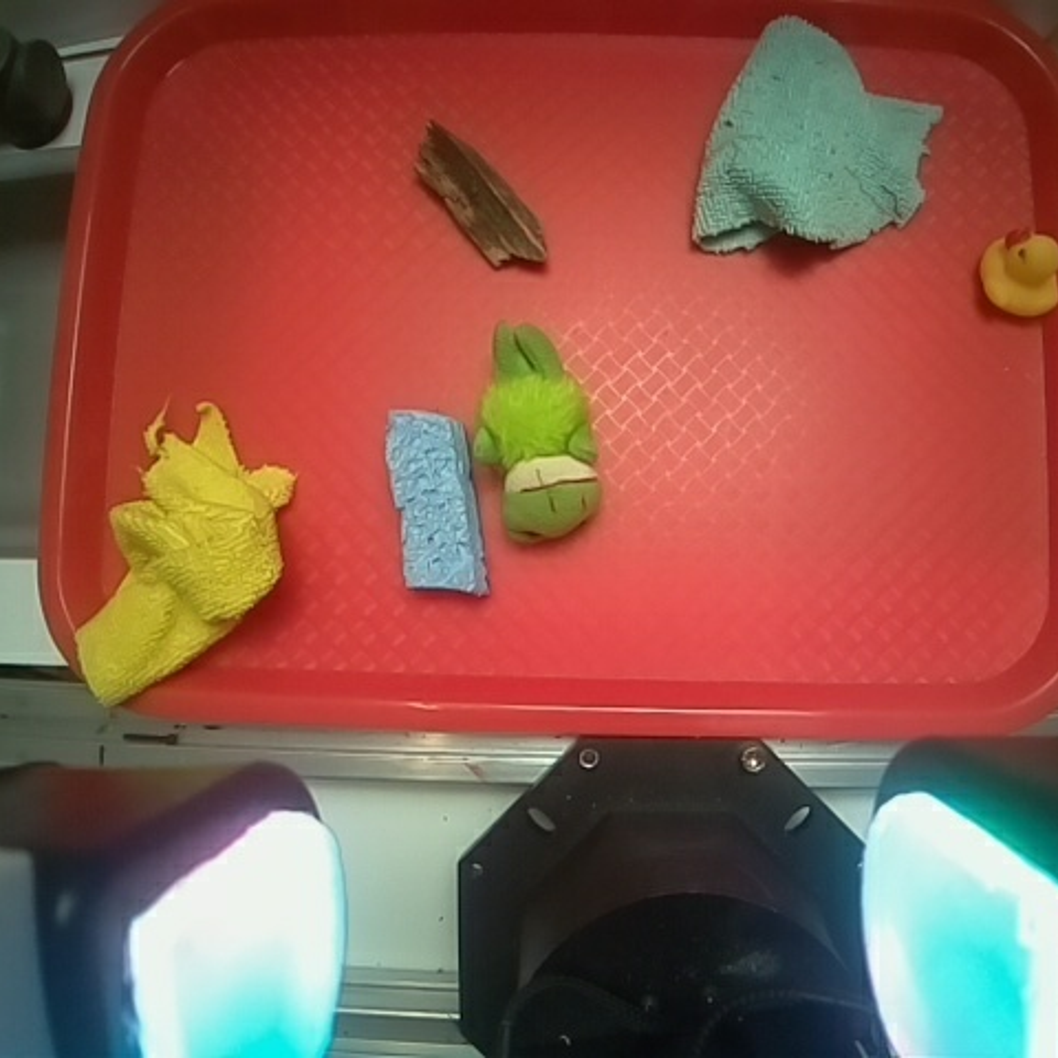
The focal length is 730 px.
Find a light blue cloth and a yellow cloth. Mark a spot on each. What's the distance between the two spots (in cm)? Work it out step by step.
Light blue cloth: at (810, 144), depth ≈ 27.3 cm
Yellow cloth: at (186, 547), depth ≈ 24.9 cm
Offset in the image plane ≈ 27.4 cm
Depth offset = 27.3 − 24.9 = 2.4 cm
Distance = √(offset in the image plane² + depth offset²) = √(27.4² + 2.4²) = 27.5 cm
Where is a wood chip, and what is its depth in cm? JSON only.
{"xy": [481, 197], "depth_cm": 28.8}
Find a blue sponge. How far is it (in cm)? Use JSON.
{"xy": [437, 501], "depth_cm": 26.9}
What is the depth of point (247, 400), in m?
0.290
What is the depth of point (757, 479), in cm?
28.8
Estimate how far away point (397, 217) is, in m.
0.294
